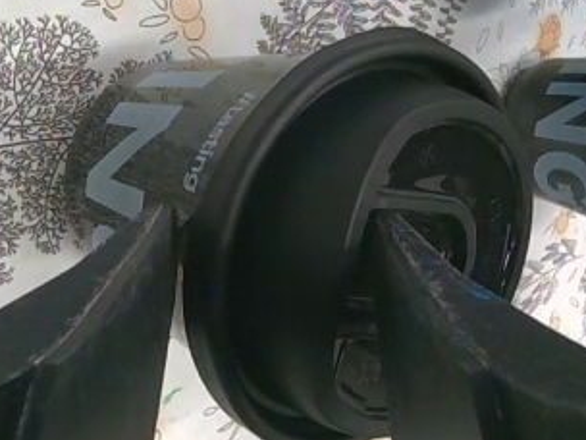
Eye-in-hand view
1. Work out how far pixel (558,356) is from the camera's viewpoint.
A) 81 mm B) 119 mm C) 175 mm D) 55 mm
A
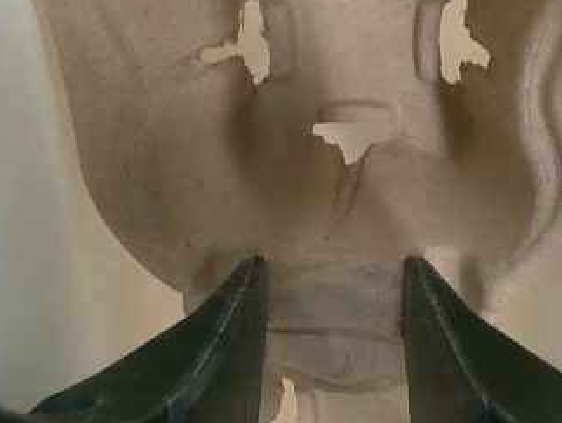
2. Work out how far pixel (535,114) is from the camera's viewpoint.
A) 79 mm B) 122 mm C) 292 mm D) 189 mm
B
